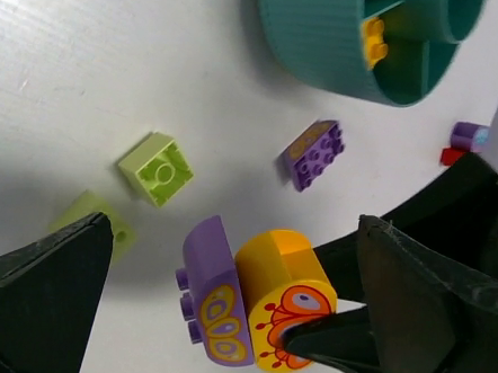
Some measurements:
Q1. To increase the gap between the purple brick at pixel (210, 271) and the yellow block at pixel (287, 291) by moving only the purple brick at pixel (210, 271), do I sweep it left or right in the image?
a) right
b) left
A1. b

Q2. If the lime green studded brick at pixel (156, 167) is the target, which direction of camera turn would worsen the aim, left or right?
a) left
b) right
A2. b

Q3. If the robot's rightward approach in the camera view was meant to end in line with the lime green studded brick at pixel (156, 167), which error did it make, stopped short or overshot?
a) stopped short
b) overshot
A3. b

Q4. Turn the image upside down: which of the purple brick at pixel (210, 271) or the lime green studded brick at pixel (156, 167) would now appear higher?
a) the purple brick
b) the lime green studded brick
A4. a

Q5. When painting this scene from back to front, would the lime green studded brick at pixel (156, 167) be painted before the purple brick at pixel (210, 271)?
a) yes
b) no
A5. a

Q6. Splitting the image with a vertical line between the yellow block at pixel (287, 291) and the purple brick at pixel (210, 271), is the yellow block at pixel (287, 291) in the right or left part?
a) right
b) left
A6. a

